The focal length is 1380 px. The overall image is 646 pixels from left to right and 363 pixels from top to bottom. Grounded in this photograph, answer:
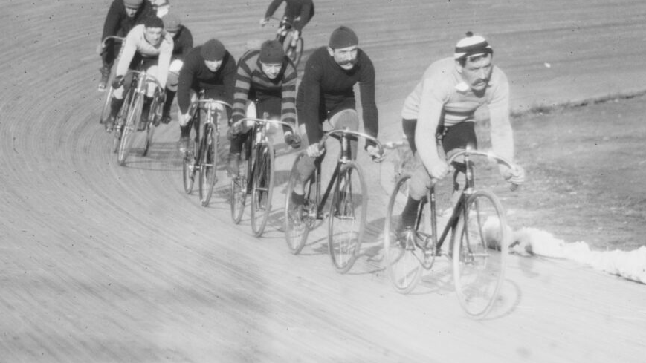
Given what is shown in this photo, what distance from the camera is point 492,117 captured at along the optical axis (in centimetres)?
841

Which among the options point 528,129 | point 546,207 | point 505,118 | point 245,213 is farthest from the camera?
point 528,129

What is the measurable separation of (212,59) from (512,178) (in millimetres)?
4490

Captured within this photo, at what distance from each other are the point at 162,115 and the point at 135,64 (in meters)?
0.63

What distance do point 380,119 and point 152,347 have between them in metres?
12.0

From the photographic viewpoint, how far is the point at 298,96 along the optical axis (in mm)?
9963

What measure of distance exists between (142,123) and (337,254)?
516 centimetres

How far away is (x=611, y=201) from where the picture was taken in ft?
48.4

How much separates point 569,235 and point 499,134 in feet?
16.7

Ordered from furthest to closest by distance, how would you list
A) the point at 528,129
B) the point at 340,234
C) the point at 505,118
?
the point at 528,129 > the point at 340,234 > the point at 505,118

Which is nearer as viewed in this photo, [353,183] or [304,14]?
[353,183]

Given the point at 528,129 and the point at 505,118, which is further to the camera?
the point at 528,129

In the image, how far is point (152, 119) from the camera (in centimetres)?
1445

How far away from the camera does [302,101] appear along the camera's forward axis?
9.86 m

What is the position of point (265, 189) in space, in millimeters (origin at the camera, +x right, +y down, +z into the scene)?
(-467, 65, 11115)

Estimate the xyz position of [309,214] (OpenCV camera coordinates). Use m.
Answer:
(-0.10, 0.24, 10.21)

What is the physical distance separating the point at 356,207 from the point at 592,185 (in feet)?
21.4

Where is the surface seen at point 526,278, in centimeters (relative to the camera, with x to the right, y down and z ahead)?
(140, 66, 969)

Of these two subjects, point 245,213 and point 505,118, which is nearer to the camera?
point 505,118

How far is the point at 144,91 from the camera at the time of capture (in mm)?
14166

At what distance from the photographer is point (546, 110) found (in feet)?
66.4

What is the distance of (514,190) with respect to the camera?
15.4m

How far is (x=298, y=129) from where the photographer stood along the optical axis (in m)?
10.9
